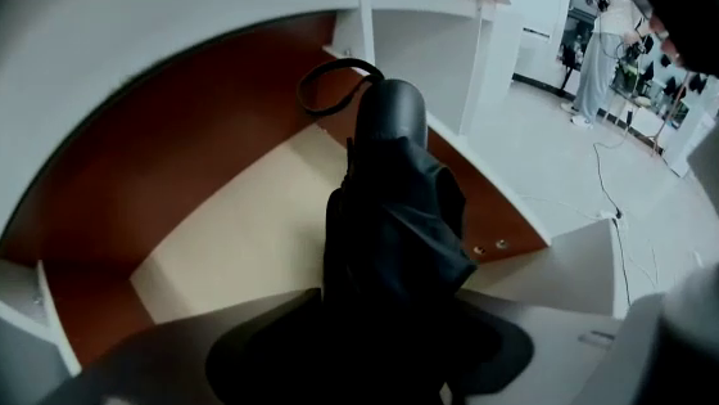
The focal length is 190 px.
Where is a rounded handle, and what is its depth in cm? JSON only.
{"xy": [389, 113], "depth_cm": 9.8}
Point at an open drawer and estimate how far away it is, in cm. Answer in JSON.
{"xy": [236, 229], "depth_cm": 15.7}
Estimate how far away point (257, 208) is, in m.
0.171
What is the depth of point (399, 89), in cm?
10.2
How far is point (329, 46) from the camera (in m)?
0.146
